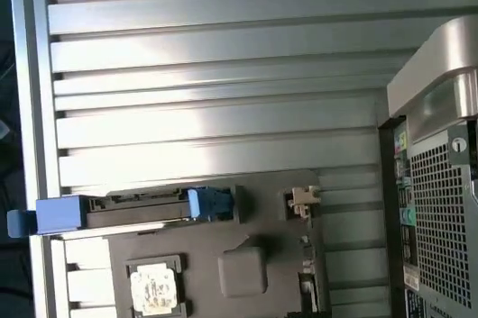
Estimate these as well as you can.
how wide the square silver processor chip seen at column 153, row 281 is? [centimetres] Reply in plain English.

To grasp the square silver processor chip seen at column 153, row 281, the gripper must open about 4.4 centimetres.

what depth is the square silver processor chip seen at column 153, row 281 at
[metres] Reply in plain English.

Seen from the camera, the square silver processor chip seen at column 153, row 281 lies at a depth of 0.344 metres.

